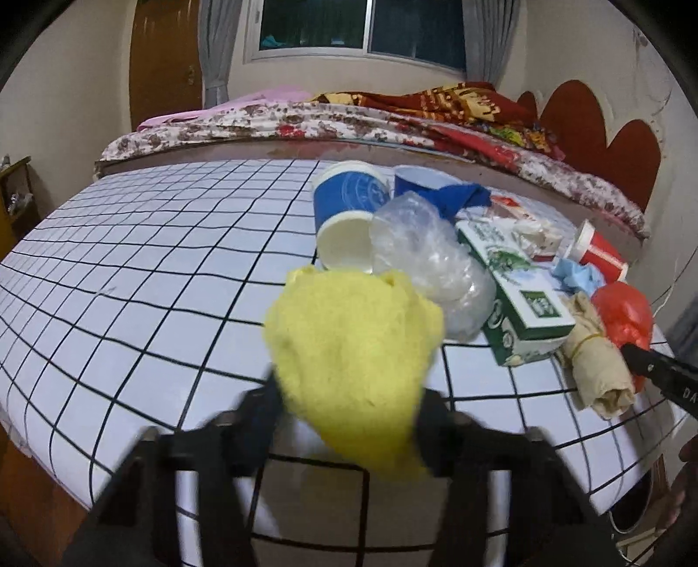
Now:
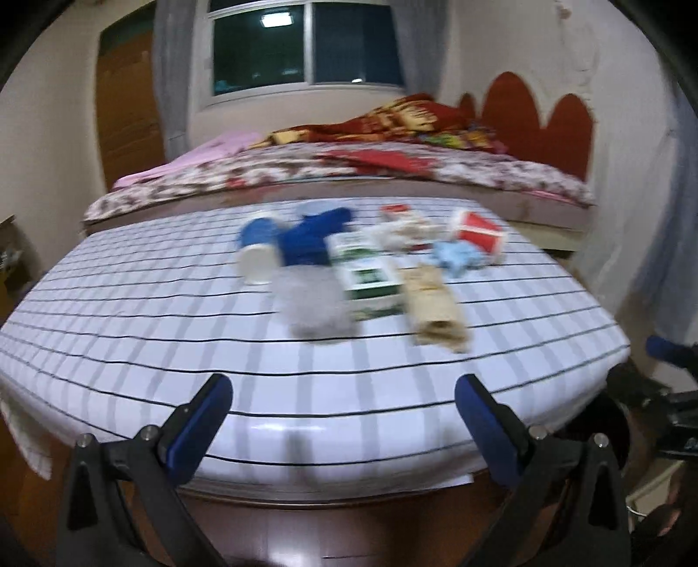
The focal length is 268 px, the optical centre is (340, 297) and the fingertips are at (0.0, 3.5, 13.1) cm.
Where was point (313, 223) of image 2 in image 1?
[441, 199]
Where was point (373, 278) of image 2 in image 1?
[542, 308]
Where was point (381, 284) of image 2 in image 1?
[559, 322]
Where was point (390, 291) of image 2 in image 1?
[564, 332]
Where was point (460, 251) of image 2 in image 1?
[590, 277]
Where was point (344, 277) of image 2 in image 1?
[516, 300]
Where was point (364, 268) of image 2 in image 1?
[525, 288]
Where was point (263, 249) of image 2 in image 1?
[372, 222]
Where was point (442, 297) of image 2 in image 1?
[616, 353]
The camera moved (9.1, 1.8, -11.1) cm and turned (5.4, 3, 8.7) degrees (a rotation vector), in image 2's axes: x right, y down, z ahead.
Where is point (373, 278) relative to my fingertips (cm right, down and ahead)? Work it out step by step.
In image 1: (542, 308)
Lens distortion: too large to triangulate
Depth by eye ≈ 24.8 cm
Right of the camera ≈ 3.0 cm
Down from the camera ≈ -1.9 cm
From the fingertips = (right, down, depth) - fingertips = (3.0, -1.9, 24.8) - (0.0, 3.5, 13.1) = (3.0, -5.4, 11.7) cm
Between the fingers? no
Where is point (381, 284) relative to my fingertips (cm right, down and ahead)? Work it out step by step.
In image 1: (559, 322)
Lens distortion: too large to triangulate
Depth by eye ≈ 23.9 cm
Right of the camera = (x - centre x) × depth / focal length = (381 - 340) × 23.9 / 268 = 3.7 cm
Down from the camera = (y - centre y) × depth / focal length = (284 - 297) × 23.9 / 268 = -1.2 cm
From the fingertips = (right, down, depth) - fingertips = (3.7, -1.2, 23.9) - (0.0, 3.5, 13.1) = (3.7, -4.7, 10.8) cm
Between the fingers? no
